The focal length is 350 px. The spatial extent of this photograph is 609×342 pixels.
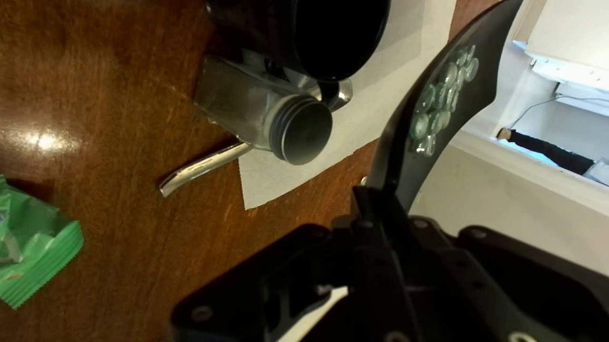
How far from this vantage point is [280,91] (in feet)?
0.69

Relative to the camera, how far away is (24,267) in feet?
0.68

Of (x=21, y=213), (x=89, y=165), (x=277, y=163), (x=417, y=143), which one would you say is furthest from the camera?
(x=277, y=163)

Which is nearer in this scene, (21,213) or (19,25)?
(19,25)

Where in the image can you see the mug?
[266, 26]

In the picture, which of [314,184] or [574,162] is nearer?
[314,184]

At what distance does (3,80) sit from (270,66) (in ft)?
0.51

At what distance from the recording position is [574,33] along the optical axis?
2182 millimetres

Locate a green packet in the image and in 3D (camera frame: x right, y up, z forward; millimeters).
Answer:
(37, 247), at (-158, -44, 205)

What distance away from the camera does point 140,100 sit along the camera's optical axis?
239 mm

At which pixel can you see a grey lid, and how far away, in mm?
(304, 133), 209 mm

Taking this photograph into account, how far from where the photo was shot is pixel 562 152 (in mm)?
2870

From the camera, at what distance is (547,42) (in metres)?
2.34

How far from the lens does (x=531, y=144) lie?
9.926ft

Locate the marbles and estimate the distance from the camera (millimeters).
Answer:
(443, 101), 163 millimeters

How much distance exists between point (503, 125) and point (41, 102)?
12.362ft

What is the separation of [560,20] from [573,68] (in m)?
0.40

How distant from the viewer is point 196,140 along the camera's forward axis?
0.28 m

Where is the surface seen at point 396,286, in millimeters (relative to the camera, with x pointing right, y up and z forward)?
(22, -29, 87)

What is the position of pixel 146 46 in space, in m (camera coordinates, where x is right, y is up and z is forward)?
(-0.104, 0.081, 0.225)

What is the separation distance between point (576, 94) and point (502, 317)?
182.98 inches
